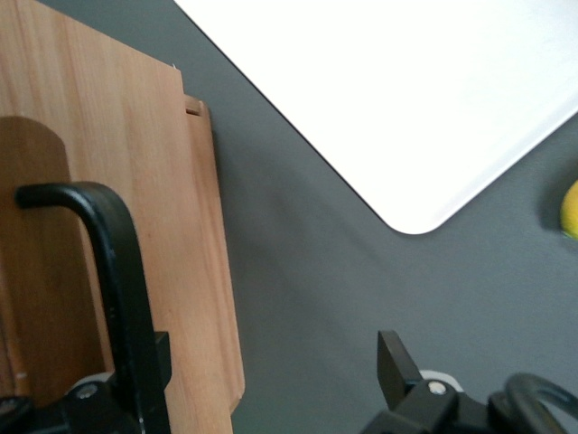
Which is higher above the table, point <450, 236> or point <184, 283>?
Point <184, 283> is higher.
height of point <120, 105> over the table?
It's 20.1 centimeters up.
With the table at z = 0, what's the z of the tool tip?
I'd estimate 22.2 centimeters.
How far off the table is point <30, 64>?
It's 24.9 centimeters up.
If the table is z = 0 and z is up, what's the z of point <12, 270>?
It's 27.8 centimeters up.
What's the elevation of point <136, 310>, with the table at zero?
It's 27.2 centimeters up.
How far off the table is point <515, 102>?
It's 0.0 centimeters up.
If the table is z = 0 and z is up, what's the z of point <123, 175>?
Its height is 21.1 centimeters.
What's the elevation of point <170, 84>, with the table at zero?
Its height is 14.6 centimeters.
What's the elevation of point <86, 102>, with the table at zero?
Its height is 22.5 centimeters.
